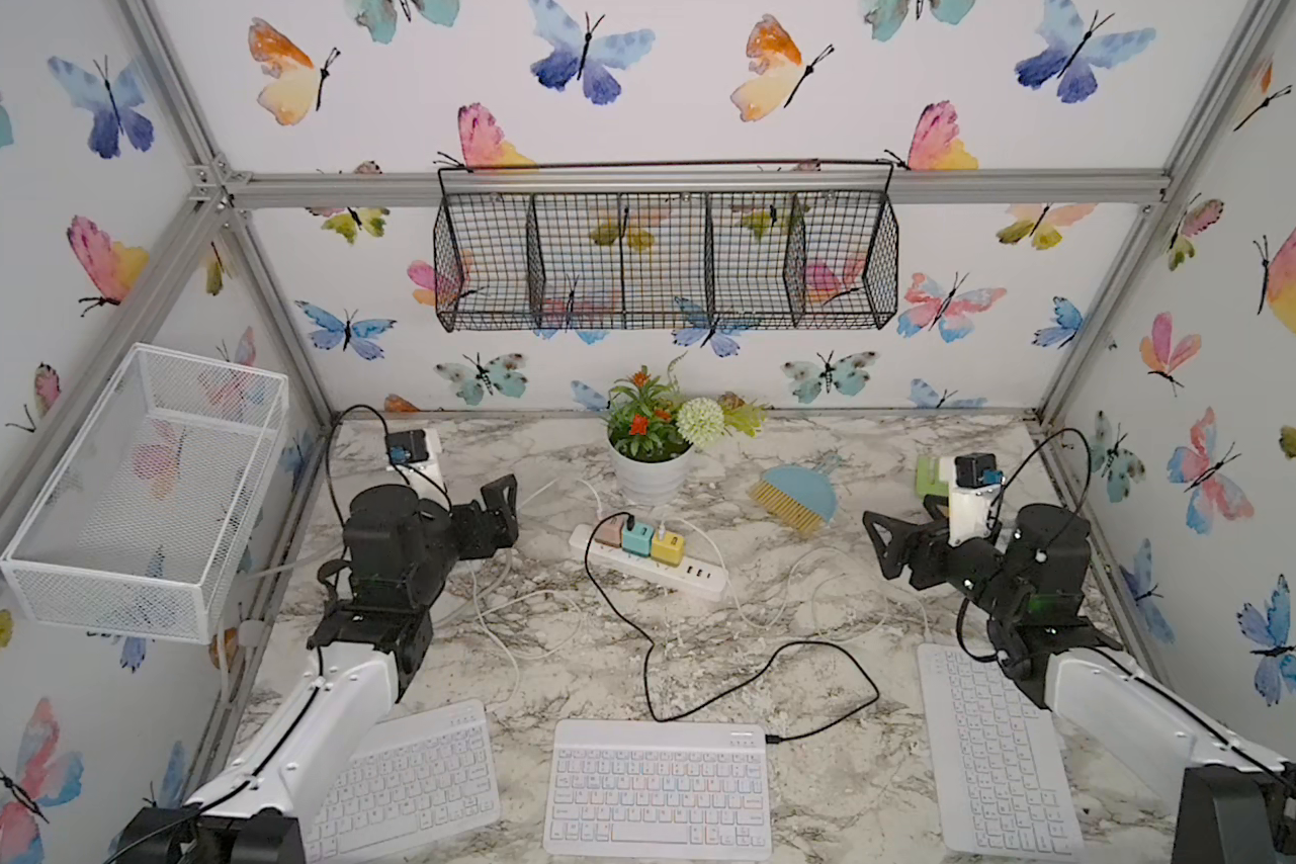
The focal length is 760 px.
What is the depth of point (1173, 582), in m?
1.022
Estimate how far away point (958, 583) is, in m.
0.767
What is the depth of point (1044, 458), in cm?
121.1
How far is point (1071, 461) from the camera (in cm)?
123.5
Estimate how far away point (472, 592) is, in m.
1.020
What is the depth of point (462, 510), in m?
0.744
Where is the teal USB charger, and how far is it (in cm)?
(637, 540), 100.2 cm
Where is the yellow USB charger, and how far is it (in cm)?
(669, 548), 99.3 cm
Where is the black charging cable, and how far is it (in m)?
(873, 684), 0.941 m
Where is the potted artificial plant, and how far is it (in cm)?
(653, 434), 100.6 cm
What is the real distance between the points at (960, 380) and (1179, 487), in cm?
35.5
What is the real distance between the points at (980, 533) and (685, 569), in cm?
38.0
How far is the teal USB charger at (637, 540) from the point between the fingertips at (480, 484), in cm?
24.2
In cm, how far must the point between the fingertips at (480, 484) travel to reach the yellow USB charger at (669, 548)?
27.1
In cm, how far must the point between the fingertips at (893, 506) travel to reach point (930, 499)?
4.6
